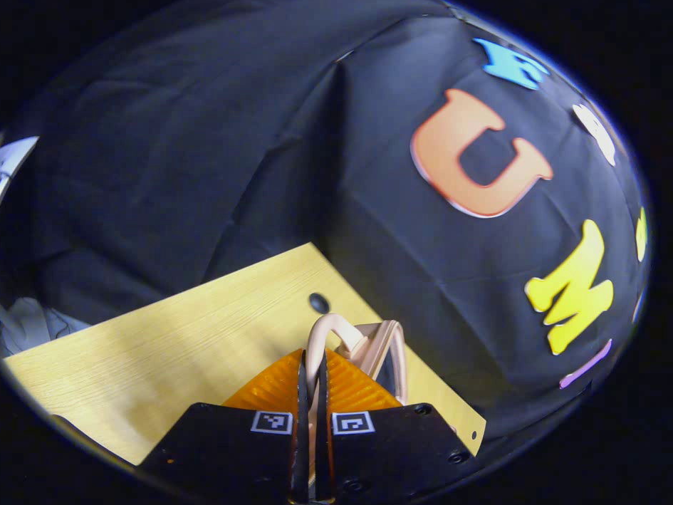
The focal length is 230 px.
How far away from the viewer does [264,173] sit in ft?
1.481

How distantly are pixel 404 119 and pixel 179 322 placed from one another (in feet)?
1.730

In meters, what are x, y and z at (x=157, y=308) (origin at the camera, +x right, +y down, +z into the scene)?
(-0.204, 0.073, 0.191)

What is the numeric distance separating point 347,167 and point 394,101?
0.198 meters

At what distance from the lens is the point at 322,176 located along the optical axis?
1.497ft

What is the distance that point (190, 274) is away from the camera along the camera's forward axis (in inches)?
22.98

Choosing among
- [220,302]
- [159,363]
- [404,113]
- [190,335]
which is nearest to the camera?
[159,363]

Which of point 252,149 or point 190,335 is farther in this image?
point 252,149

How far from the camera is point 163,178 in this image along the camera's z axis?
12.25 inches

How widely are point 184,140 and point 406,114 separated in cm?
41.8

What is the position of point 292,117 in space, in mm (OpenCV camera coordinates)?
(-82, -308, 370)

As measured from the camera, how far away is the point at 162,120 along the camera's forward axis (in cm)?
21.6

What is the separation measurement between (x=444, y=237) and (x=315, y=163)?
12.33 inches

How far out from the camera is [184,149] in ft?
0.963

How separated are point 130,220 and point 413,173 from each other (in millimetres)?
589

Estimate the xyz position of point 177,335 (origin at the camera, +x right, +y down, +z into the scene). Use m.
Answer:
(-0.177, 0.107, 0.192)

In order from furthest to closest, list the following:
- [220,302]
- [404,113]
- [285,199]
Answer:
[285,199]
[404,113]
[220,302]

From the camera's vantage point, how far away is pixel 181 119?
24.2 cm

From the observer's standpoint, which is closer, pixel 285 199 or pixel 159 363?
pixel 159 363

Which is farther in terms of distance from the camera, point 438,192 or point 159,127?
point 438,192

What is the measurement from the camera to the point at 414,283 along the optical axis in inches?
17.87

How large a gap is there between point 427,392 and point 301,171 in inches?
25.53

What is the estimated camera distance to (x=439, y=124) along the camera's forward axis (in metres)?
0.338
